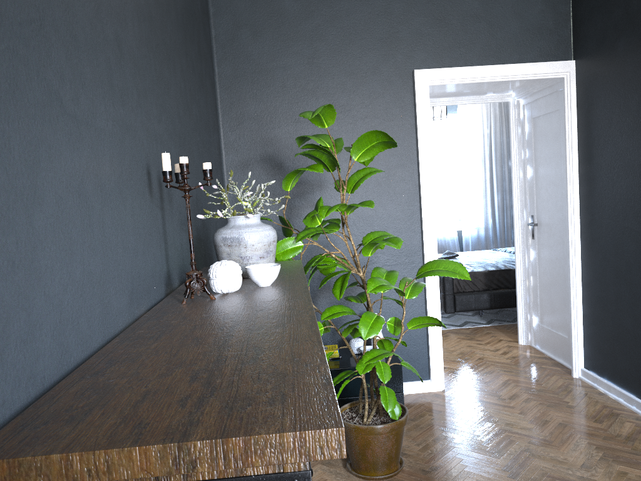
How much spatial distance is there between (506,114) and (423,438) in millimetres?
6533

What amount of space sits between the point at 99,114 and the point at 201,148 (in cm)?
161

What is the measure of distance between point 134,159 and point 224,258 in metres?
0.58

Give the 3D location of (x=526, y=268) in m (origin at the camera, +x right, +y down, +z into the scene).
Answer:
(1.83, 0.17, 4.94)

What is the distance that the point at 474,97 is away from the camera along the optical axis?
4.79 meters

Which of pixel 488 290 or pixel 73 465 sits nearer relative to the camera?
pixel 73 465

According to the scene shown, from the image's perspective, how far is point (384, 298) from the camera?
296 centimetres

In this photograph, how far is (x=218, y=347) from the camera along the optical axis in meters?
1.08

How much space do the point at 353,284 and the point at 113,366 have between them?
206cm

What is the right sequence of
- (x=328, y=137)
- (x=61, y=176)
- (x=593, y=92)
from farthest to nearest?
(x=593, y=92)
(x=328, y=137)
(x=61, y=176)

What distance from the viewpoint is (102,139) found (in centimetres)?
132

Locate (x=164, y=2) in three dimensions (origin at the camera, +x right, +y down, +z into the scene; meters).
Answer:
(-0.62, -0.98, 2.21)

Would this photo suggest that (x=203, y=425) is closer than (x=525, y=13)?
Yes

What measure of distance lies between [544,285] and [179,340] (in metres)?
4.12

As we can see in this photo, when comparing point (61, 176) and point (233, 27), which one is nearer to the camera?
point (61, 176)

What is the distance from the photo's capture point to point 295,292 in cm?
166

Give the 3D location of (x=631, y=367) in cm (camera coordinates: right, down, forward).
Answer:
(195, 74, 348)

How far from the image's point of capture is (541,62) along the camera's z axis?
3855 mm

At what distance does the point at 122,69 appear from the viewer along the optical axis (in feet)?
5.01

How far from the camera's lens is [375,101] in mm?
3844

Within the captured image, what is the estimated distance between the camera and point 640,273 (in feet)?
10.9

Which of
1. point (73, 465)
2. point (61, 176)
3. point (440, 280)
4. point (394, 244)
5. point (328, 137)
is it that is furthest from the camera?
point (440, 280)

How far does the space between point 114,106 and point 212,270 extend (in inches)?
21.8
